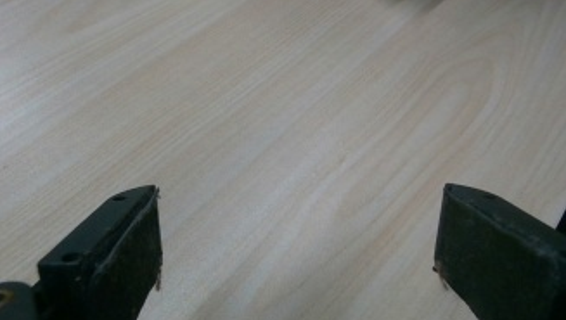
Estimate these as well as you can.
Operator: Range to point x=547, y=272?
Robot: About 6.3 cm.
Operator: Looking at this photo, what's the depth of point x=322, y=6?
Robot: About 22.7 cm.
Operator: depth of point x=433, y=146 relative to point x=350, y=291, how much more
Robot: About 4.0 cm.
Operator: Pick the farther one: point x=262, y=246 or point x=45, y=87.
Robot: Point x=45, y=87.
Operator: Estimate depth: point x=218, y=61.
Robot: About 19.4 cm.
